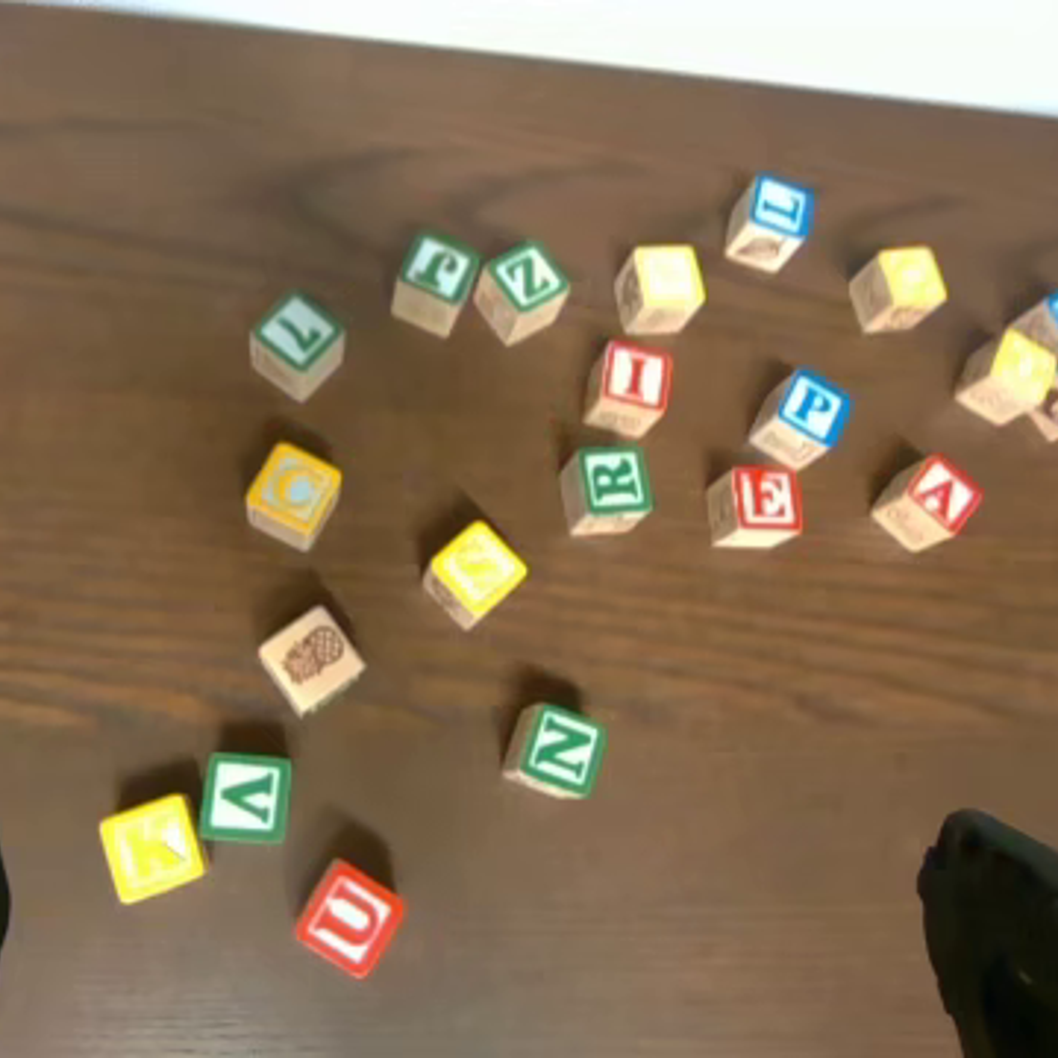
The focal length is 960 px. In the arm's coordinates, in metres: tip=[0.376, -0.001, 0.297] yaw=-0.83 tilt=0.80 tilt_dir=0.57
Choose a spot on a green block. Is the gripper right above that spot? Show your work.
Green block: at (251, 780)
Spot straight below the gripper: (319, 859)
Gap right in the picture ≈ -0.027 m
Gap up in the picture ≈ 0.026 m
Picture right, in the arm's axes = (cos(yaw), sin(yaw)) = (cos(-0.83), sin(-0.83)) = (0.675, -0.738)
Picture up, in the arm's axes = (-sin(yaw), cos(yaw)) = (0.738, 0.675)
Move = gap right × picture right + gap up × picture up = -0.027 × (0.675, -0.738) + 0.026 × (0.738, 0.675) = (0.001, 0.037) m
Target = tip + move = (0.376, -0.001) + (0.001, 0.037) = (0.377, 0.036) m
Distance to move = √(0.001² + 0.037²) = 0.037 m
Lined up (within 0.02 m)? 0.037 ≥ 0.02, so no
